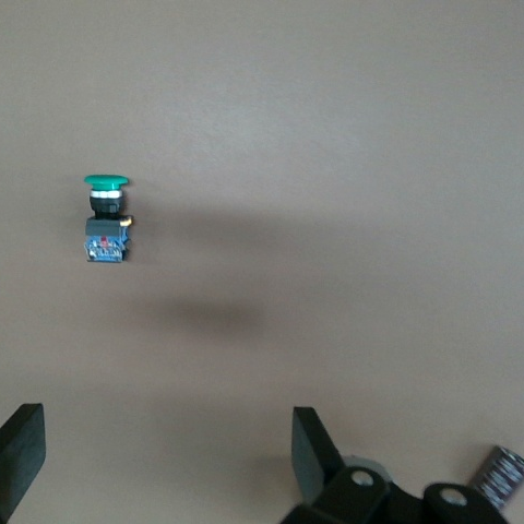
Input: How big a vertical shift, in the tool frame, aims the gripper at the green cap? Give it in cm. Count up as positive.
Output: 10.6
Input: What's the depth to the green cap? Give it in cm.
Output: 37.1
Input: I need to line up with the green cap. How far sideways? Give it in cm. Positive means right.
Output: -7.4
